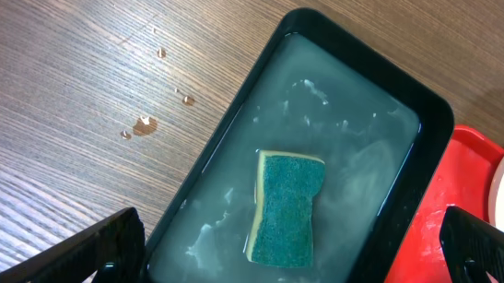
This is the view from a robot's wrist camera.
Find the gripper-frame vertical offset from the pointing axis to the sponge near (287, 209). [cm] 10.5 cm down.
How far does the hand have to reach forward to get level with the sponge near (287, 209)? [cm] Approx. 11.8 cm.
